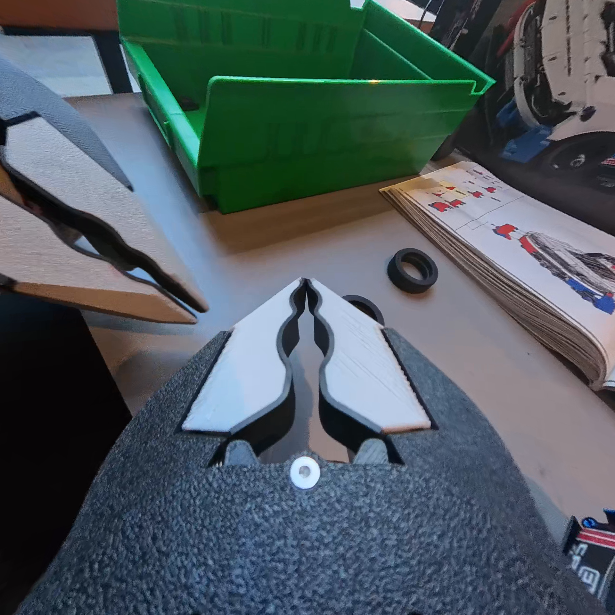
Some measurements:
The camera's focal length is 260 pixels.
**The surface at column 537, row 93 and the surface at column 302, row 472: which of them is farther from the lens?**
the surface at column 537, row 93

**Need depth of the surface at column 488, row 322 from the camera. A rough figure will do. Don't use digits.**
twenty-three centimetres

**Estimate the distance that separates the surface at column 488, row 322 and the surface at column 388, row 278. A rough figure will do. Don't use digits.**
ten centimetres

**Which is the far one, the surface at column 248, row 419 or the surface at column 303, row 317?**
the surface at column 303, row 317

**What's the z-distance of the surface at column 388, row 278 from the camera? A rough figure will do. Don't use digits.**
twenty-three centimetres

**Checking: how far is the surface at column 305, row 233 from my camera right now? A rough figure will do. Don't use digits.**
twenty-four centimetres

